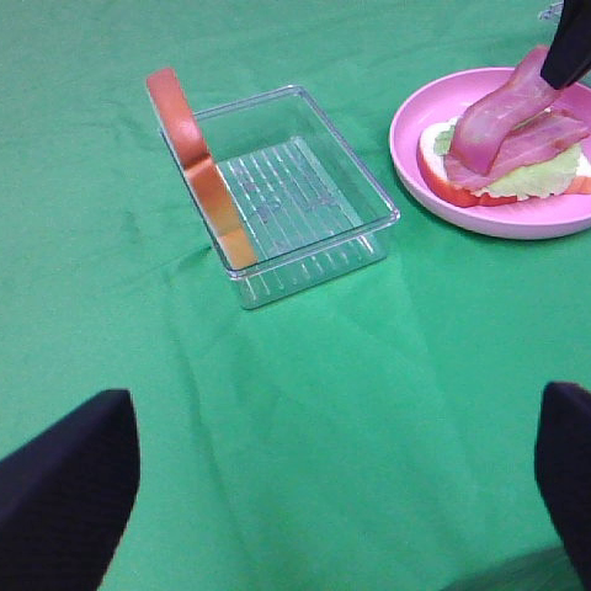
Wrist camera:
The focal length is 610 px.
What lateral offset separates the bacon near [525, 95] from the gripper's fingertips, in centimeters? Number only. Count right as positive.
14.8
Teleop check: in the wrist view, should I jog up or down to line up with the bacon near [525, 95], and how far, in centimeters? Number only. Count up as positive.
3.1
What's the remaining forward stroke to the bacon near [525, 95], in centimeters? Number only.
37.3
